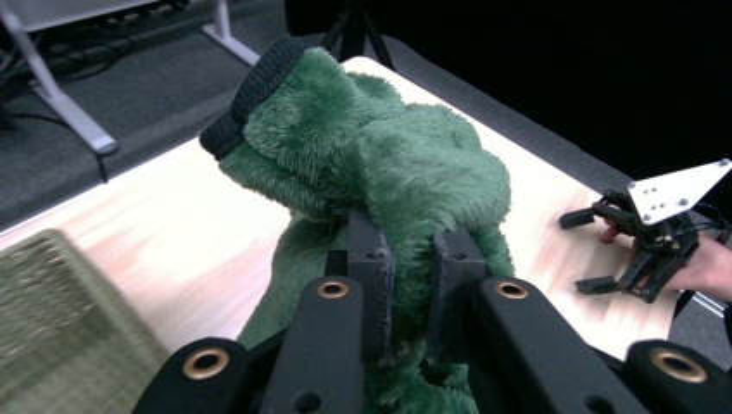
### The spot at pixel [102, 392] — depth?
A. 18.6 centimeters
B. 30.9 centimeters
B

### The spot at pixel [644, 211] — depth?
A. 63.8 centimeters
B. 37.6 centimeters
B

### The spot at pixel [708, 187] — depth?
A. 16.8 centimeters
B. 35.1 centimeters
B

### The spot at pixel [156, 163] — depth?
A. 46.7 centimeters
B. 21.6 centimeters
A

